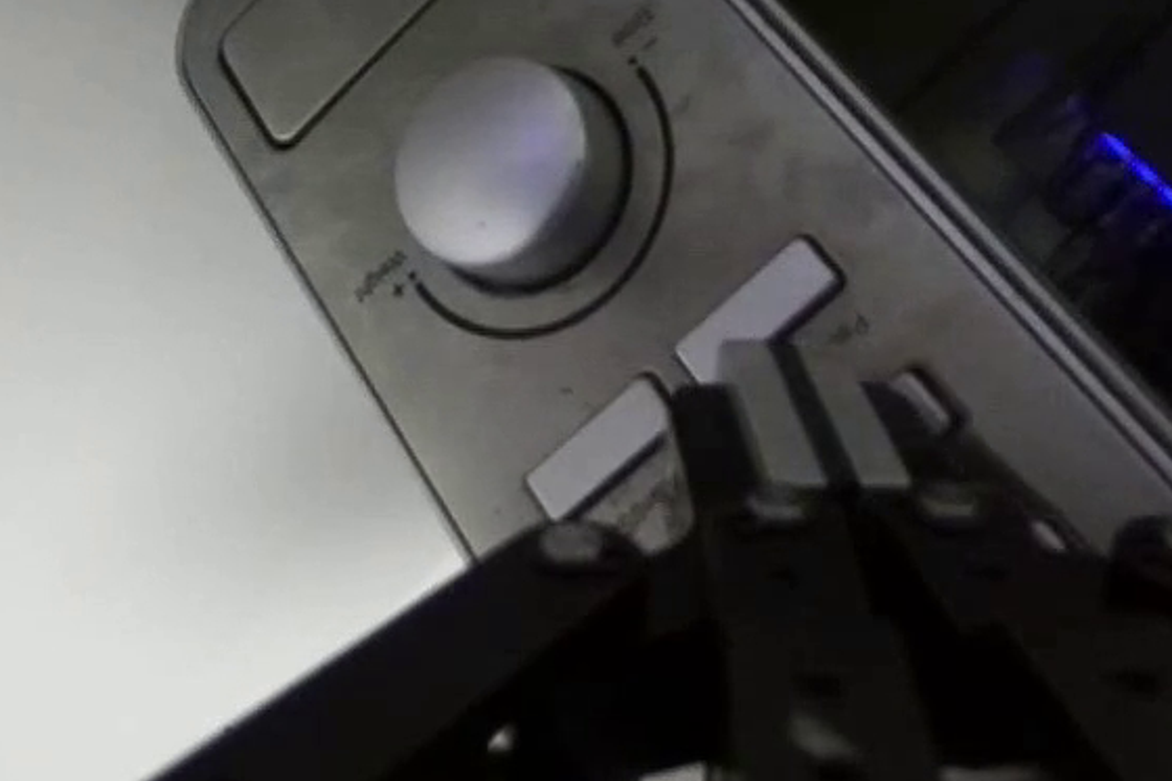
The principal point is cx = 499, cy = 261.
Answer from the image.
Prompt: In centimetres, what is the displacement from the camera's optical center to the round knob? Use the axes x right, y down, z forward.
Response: [0.1, -1.2, 19.1]

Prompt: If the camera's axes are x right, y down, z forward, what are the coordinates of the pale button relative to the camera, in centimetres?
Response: [3.2, 0.6, 18.1]

